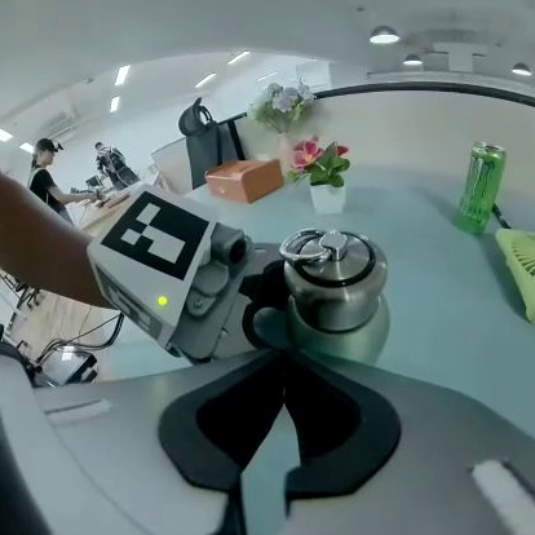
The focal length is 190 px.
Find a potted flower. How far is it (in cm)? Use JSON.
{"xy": [325, 167], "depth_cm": 31.8}
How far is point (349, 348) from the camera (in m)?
0.11
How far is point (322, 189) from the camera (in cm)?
34.7
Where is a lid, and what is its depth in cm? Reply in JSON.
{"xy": [332, 259], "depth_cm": 8.9}
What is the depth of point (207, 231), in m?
0.13
